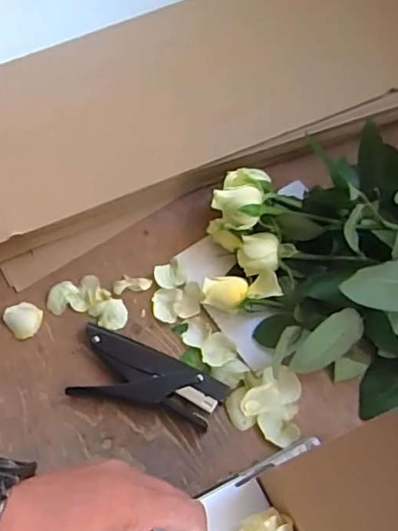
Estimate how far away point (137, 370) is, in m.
0.53
